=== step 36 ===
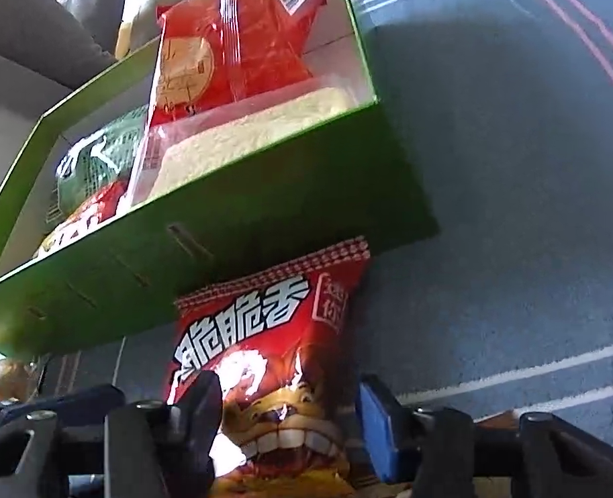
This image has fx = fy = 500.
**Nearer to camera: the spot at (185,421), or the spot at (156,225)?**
The spot at (185,421).

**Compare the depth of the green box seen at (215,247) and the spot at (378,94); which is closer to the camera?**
The spot at (378,94).

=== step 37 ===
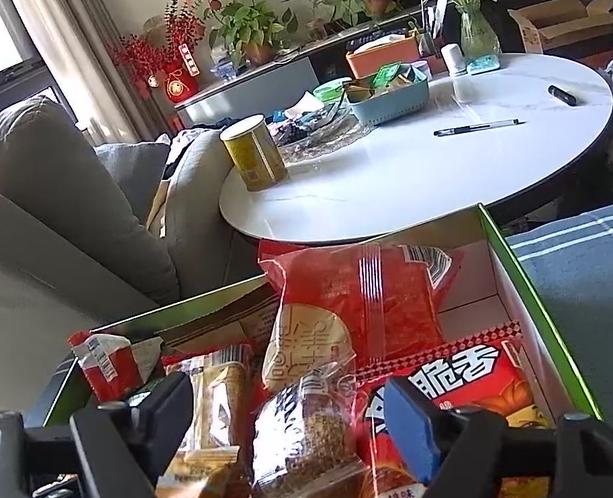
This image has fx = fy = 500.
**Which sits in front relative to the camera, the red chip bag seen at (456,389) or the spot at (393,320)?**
The red chip bag seen at (456,389).

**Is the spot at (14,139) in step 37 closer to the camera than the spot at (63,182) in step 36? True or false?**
False.

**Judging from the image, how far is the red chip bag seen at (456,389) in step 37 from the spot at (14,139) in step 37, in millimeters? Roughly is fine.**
Approximately 507 mm.

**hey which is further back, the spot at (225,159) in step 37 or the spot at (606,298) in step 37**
The spot at (225,159) in step 37.

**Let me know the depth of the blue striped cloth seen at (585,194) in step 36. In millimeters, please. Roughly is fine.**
Approximately 173 mm.

